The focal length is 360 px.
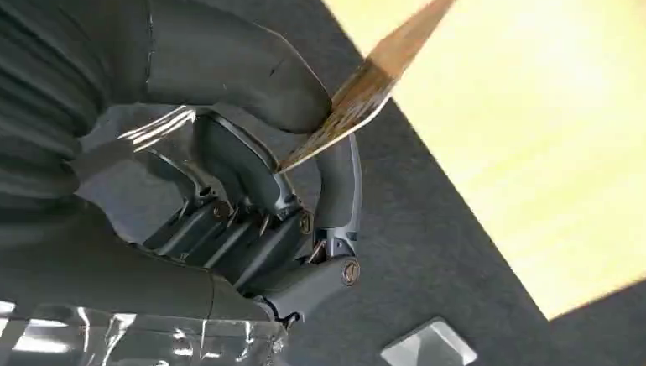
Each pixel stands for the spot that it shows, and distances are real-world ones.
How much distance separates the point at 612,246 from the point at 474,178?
25.2cm

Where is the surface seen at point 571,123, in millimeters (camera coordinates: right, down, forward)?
(304, -72, 438)

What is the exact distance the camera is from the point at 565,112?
43.1 cm

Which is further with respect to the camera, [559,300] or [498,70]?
[559,300]

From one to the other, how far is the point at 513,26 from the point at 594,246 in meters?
0.356

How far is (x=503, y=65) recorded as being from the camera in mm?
407

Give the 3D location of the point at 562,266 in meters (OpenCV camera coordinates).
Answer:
(0.366, 0.128, 0.542)

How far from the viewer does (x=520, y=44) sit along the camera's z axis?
395mm

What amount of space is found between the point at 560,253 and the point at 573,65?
0.917 ft

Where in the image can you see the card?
(374, 79)

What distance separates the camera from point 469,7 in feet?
1.250

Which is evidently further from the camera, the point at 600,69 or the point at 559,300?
the point at 559,300

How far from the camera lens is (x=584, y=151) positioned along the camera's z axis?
1.491 feet

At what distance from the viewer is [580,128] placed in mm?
440

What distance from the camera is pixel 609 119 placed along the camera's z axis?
43.4 centimetres

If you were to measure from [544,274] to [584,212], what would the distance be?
0.115 metres

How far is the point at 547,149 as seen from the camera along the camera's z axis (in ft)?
1.489
